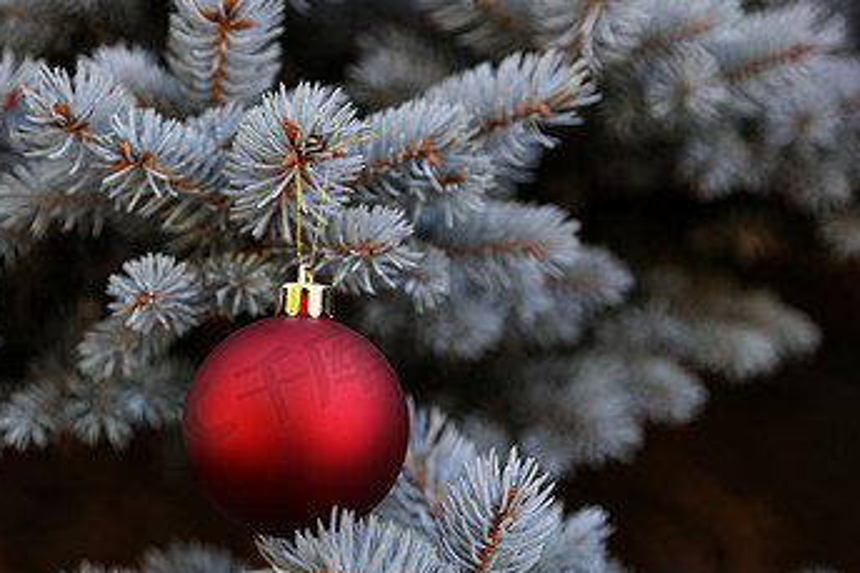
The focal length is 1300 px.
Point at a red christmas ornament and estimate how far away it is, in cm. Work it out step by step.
Pixel: (296, 419)
Edges: (261, 531), (328, 289)
Apparent size = √((328 - 261)² + (531 - 289)²) = 251 px
Actual size ≈ 7.0 cm
Depth = focal length · actual size / apparent size = 1300 · 7.0 / 251 = 36.3 cm
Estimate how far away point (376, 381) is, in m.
0.37
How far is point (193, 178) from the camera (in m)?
0.40
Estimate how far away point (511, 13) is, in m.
0.47
